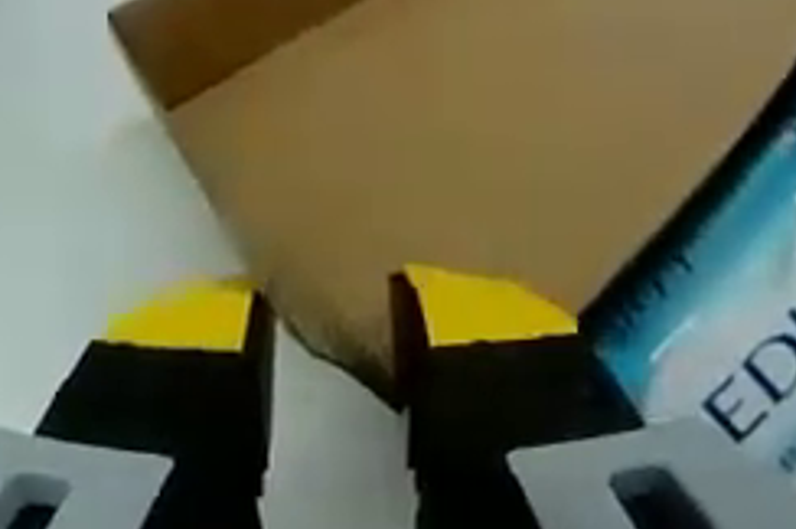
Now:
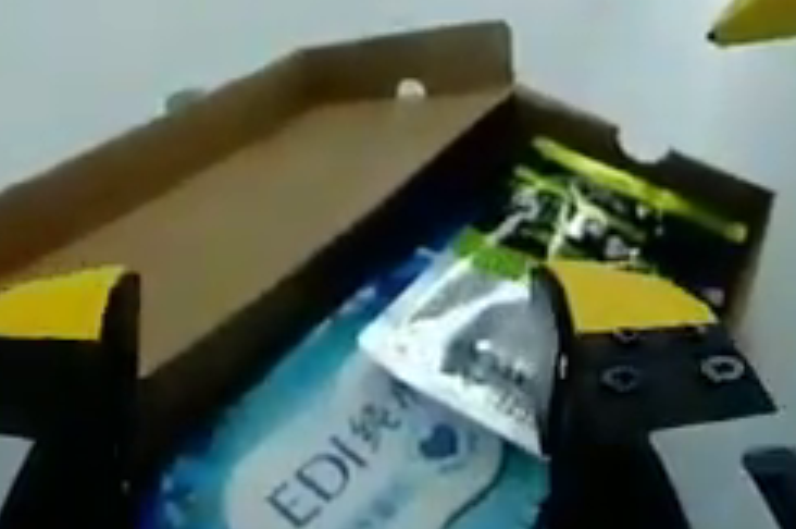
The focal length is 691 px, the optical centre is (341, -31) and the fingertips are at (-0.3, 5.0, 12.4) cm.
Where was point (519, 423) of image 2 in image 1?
out of view
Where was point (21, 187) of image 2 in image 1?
out of view
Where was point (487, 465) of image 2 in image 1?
out of view
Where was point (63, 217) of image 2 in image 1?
out of view
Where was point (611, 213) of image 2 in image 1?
out of view
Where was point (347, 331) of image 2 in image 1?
out of view
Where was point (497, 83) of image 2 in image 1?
out of view
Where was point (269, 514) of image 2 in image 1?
[708, 423]
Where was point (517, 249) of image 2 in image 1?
out of view
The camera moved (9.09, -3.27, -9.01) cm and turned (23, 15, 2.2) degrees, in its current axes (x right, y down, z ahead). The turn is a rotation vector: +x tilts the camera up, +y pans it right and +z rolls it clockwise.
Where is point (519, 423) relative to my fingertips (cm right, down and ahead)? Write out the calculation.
Match in image 1: out of view, so can't triangulate
Estimated depth ≈ 19.1 cm
Right of the camera ≈ 6.0 cm
Down from the camera ≈ 15.4 cm
From the fingertips = (right, down, depth) - fingertips = (6.0, 15.4, 19.1) - (-0.3, 5.0, 12.4) = (6.3, 10.4, 6.7) cm
Would the fingertips close on that exact spot? no
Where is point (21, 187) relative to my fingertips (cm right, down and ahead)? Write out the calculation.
Match in image 1: out of view, so can't triangulate
Estimated depth ≈ 30.5 cm
Right of the camera ≈ -15.9 cm
Down from the camera ≈ 10.9 cm
From the fingertips = (right, down, depth) - fingertips = (-15.9, 10.9, 30.5) - (-0.3, 5.0, 12.4) = (-15.6, 5.9, 18.1) cm
Would the fingertips close on that exact spot? no
